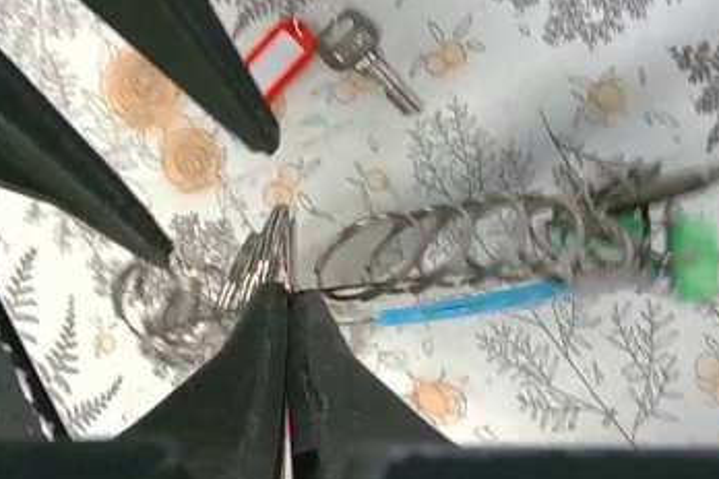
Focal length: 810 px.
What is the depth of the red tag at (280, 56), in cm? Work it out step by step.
Physical size: about 2.2 cm
Edges: (262, 38), (299, 75)
Size in the image = sqrt((299 - 262)^2 + (75 - 38)^2) = 52 px
Distance from the camera = focal length * physical size / size in the image = 810 * 2.2 / 52 = 34.3 cm
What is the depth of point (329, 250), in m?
0.329
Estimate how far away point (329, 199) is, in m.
0.332
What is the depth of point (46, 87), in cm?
37.1
